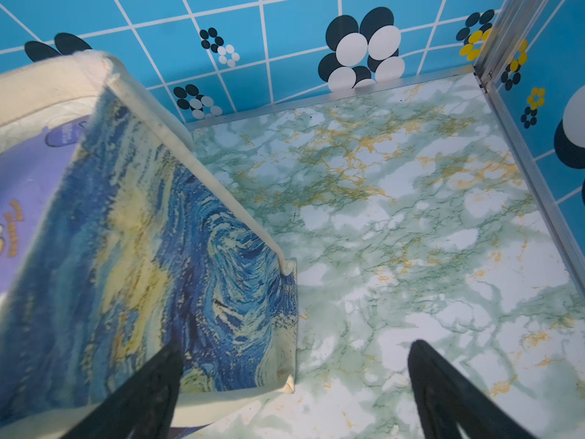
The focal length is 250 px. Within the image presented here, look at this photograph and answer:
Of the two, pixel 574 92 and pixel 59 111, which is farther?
pixel 574 92

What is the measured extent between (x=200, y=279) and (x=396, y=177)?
33.3 cm

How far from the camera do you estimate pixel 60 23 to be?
1.189 ft

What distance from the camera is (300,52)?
431 mm

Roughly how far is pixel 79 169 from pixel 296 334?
0.29 m

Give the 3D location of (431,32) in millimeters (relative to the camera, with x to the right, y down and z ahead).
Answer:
(240, -302, 420)

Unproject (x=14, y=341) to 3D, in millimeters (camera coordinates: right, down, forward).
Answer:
(-91, 37, 80)

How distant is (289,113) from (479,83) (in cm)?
34.0

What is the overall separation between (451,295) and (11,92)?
1.587 feet

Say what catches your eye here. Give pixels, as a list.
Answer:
- lilac pack [20, 182]

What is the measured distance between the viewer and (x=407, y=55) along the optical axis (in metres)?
0.45

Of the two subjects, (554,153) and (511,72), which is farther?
(511,72)

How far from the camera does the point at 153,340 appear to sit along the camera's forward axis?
13.7 centimetres

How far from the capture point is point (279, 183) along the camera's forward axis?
0.42 metres

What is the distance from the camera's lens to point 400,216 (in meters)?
0.37

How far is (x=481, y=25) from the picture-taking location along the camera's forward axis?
0.41 m

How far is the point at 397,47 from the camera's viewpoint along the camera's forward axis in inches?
17.23

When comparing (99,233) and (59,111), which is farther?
(59,111)
